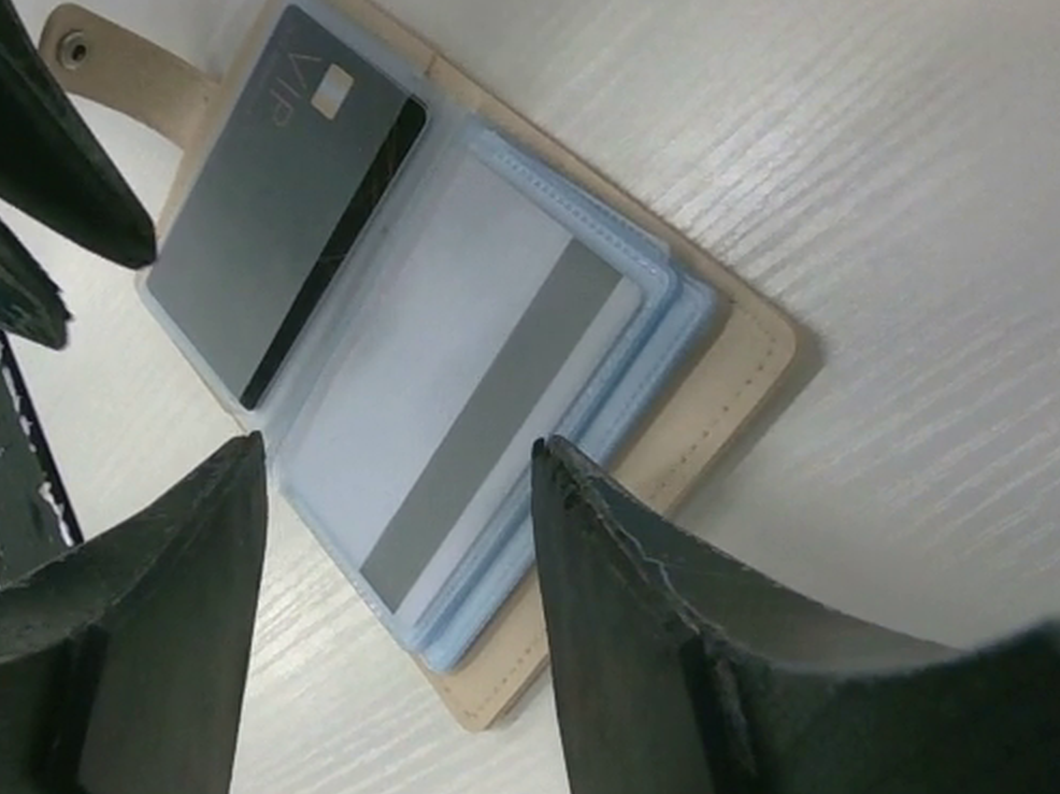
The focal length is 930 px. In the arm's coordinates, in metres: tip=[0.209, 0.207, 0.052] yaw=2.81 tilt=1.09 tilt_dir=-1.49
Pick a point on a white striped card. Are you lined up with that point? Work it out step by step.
White striped card: pixel (467, 388)
Spot straight below the gripper: (514, 444)
Offset right in the picture ≈ -0.011 m
Offset up in the picture ≈ 0.011 m
Picture right, in the arm's axes = (cos(yaw), sin(yaw)) = (cos(2.81), sin(2.81)) = (-0.946, 0.326)
Picture up, in the arm's axes = (-sin(yaw), cos(yaw)) = (-0.326, -0.946)
Move = offset right · picture right + offset up · picture up = -0.011 · (-0.946, 0.326) + 0.011 · (-0.326, -0.946) = (0.007, -0.014) m
Target = tip + move = (0.209, 0.207) + (0.007, -0.014) = (0.216, 0.193) m
Length of the move = √(0.007² + (-0.014)²) = 0.016 m
Lined up (within 0.02 m)? 0.016 < 0.02, so yes
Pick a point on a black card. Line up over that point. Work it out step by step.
Black card: pixel (284, 216)
Spot straight below the gripper: (514, 444)
Offset right in the picture ≈ -0.065 m
Offset up in the picture ≈ 0.053 m
Picture right, in the arm's axes = (cos(yaw), sin(yaw)) = (cos(2.81), sin(2.81)) = (-0.946, 0.326)
Picture up, in the arm's axes = (-sin(yaw), cos(yaw)) = (-0.326, -0.946)
Move = offset right · picture right + offset up · picture up = -0.065 · (-0.946, 0.326) + 0.053 · (-0.326, -0.946) = (0.044, -0.071) m
Target = tip + move = (0.209, 0.207) + (0.044, -0.071) = (0.253, 0.136) m
Length of the move = √(0.044² + (-0.071)²) = 0.084 m
Lined up already (within 0.02 m)? 0.084 ≥ 0.02, so no
